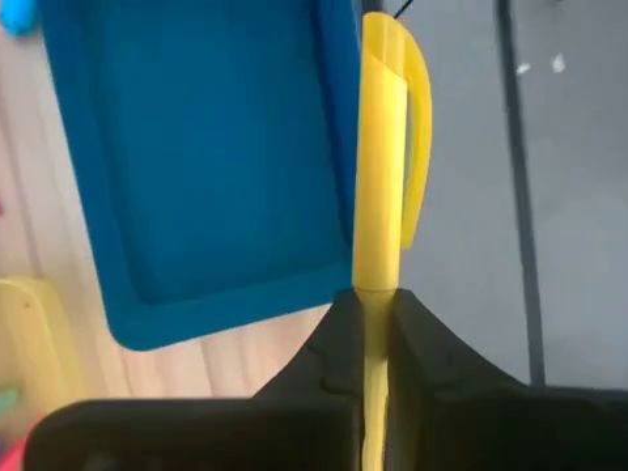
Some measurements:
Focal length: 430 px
Input: Depth to point <297, 228>, please. I need it in millimeters.
Output: 348
Input: how much behind the yellow marker at <372, 300> is point <267, 297>
I need it in millimeters.
Output: 216
Input: Between the yellow marker at <372, 300> and point <226, 96>, what's the distance? I need it in millimeters.
Output: 269
Input: Range to point <226, 96>? I need it in millimeters.
Output: 325
Input: Quick one: depth of point <327, 325>? I need it in millimeters.
Output: 84
Input: Between point <118, 18> and point <513, 292>, what's closest to the camera?
Output: point <118, 18>
Input: distance from camera to point <448, 38>? I need it in millimeters.
Output: 1405
